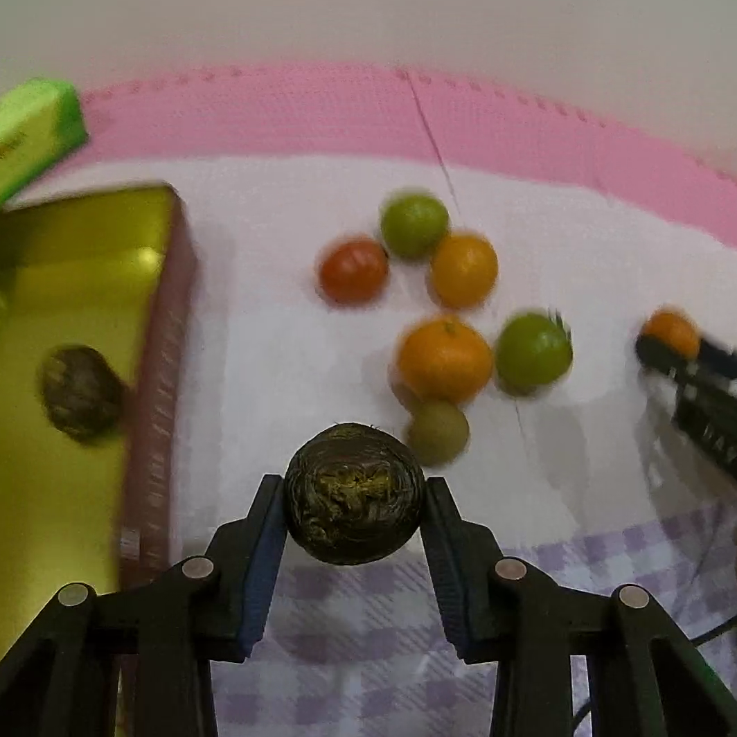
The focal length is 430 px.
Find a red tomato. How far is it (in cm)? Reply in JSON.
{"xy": [355, 267], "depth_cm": 18.7}
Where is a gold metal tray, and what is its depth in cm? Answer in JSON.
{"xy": [9, 302], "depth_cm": 18.9}
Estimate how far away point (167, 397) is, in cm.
15.6
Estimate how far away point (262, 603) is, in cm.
8.0
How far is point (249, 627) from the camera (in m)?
0.068
